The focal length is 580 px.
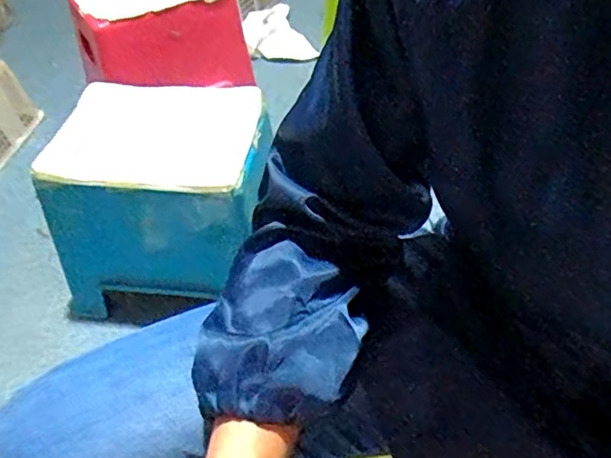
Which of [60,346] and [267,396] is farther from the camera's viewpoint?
[60,346]

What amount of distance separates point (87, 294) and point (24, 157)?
52.3 cm

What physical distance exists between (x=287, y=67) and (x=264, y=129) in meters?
0.779

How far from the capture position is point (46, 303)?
3.374 feet

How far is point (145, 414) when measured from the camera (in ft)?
1.194

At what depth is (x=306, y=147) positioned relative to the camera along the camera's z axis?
14.84 inches

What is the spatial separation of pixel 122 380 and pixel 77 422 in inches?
1.41

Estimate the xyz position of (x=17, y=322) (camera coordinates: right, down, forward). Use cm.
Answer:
(-50.6, 16.5, 101.1)

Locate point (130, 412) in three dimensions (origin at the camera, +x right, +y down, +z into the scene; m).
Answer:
(-0.110, 0.115, 0.362)

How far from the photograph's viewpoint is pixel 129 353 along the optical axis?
390mm

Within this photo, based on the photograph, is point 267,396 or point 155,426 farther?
point 155,426

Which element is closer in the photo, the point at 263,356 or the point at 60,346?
the point at 263,356

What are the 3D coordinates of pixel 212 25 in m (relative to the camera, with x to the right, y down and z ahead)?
(-0.193, -0.422, 1.215)

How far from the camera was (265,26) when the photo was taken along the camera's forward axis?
161.9 centimetres

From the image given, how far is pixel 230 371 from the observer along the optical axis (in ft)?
1.066

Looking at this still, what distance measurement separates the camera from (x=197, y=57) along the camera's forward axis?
1182 mm

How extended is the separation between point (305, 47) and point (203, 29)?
600 millimetres

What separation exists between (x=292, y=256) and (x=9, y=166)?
42.41 inches

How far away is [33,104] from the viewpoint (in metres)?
1.425

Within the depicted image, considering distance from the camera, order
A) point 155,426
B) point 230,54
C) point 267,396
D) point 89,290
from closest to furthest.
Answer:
1. point 267,396
2. point 155,426
3. point 89,290
4. point 230,54

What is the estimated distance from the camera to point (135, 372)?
376 millimetres

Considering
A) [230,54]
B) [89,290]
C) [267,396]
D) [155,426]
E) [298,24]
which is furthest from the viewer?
[298,24]

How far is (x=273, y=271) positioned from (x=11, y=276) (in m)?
0.867
